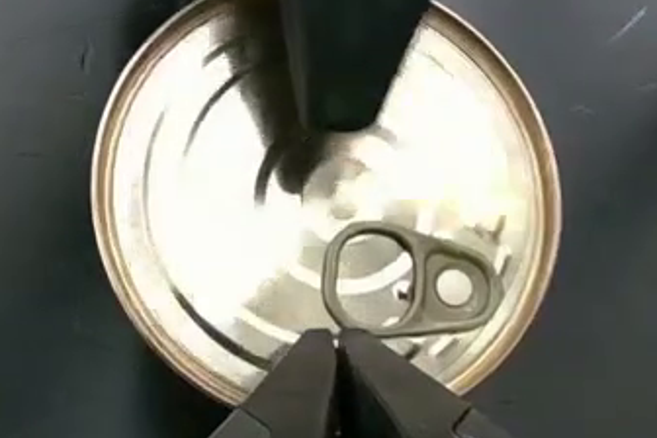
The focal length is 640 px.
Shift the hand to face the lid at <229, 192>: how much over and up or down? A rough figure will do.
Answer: 0.02m left / 0.02m up
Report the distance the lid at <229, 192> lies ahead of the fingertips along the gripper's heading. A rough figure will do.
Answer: 0.02m
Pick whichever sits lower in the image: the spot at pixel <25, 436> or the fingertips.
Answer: the spot at pixel <25, 436>
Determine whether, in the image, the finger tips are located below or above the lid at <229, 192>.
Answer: below
